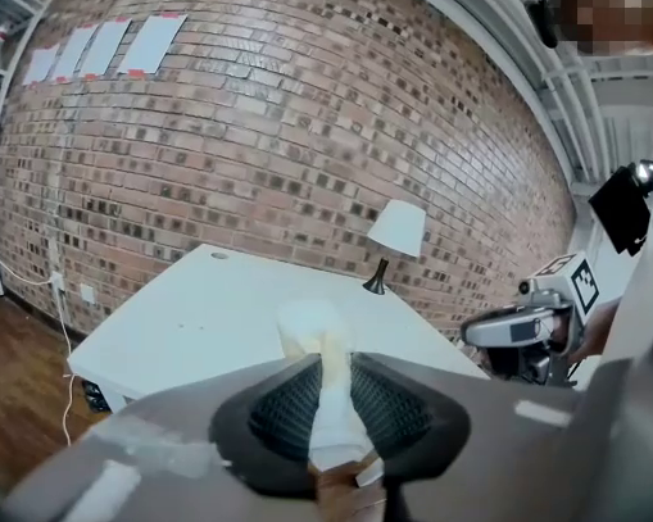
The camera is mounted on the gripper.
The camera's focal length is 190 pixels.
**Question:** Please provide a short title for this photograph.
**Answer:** Gripper View Beside a Brick Wall

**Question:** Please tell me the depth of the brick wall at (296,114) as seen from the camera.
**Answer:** 607 millimeters

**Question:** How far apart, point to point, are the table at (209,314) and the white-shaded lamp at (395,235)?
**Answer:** 589 millimeters

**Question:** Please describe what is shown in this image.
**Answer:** A wrist or hand-held gripper camera views a white table with a small lamp on it, set against a brick wall with sheets of paper taped to it.

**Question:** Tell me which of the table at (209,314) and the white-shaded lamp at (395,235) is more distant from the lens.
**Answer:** The white-shaded lamp

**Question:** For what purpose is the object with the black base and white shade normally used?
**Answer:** Providing light

